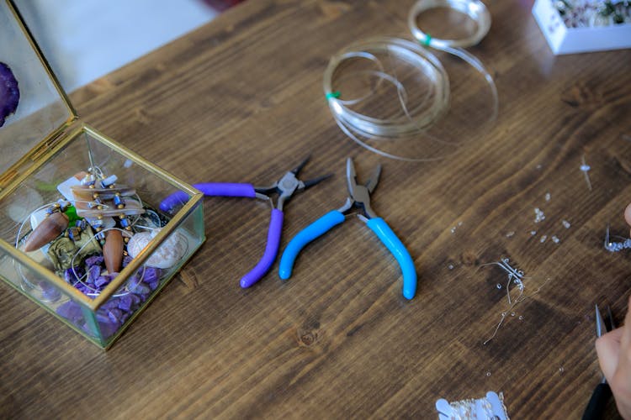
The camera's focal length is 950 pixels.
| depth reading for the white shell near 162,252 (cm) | 59.0 |
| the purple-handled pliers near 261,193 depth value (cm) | 64.2 |
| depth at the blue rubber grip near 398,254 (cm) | 62.1 |
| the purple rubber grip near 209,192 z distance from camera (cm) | 63.8 |
